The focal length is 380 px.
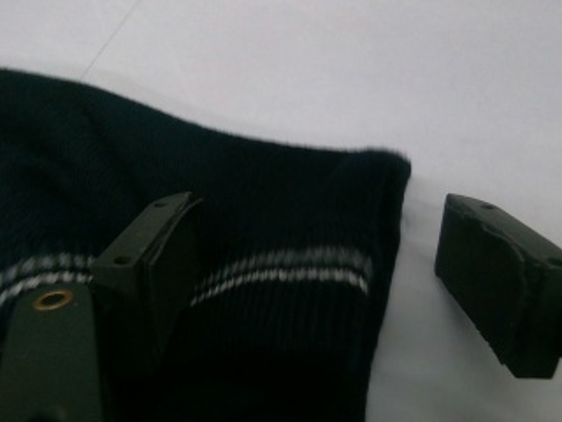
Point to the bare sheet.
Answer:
(443, 80)

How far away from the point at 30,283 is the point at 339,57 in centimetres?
15.3

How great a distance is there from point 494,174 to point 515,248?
0.086 m

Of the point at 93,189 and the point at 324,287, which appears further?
the point at 93,189

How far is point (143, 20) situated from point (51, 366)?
7.69 inches

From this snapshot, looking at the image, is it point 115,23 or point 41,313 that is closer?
point 41,313

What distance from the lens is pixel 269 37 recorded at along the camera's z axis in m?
0.187

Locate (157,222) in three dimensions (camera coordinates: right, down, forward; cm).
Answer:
(-2.9, 0.3, 8.9)

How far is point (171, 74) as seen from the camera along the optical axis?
0.186 m

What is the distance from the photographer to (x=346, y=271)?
0.095m

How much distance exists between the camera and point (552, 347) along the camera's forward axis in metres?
0.074

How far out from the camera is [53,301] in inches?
2.63

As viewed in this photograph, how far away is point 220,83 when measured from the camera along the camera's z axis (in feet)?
0.592

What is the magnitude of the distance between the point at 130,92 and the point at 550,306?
0.185 metres

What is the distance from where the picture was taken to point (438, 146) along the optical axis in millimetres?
157

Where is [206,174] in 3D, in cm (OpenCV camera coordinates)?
(-2.7, -1.3, 14.0)

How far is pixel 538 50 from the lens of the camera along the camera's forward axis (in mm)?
170

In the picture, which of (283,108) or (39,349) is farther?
(283,108)
